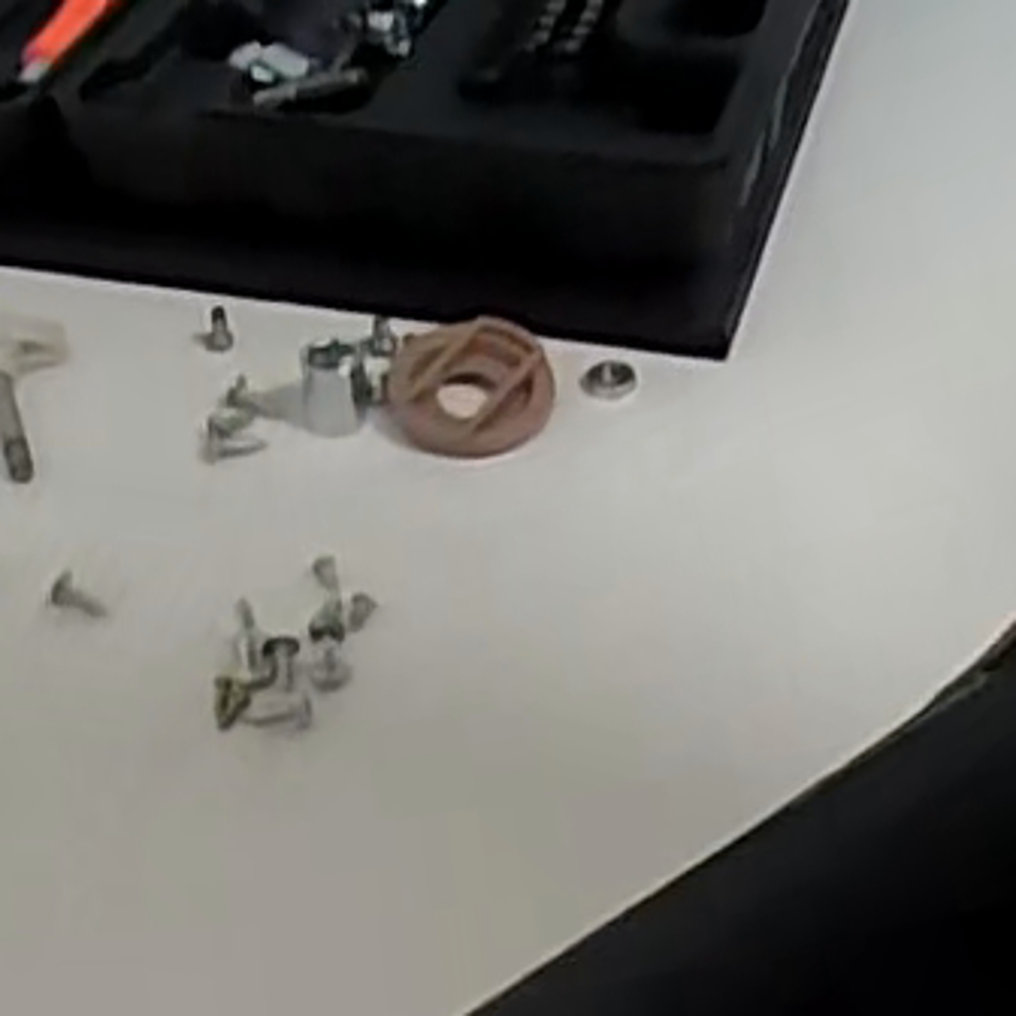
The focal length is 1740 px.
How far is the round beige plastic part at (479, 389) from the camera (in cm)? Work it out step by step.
Edge pixels: (383, 389), (555, 389)
Actual size ≈ 3.7 cm
Size in the image = 555 − 383 = 172 px
Depth = focal length × actual size ÷ size in the image = 1740 × 3.7 ÷ 172 = 37.4 cm
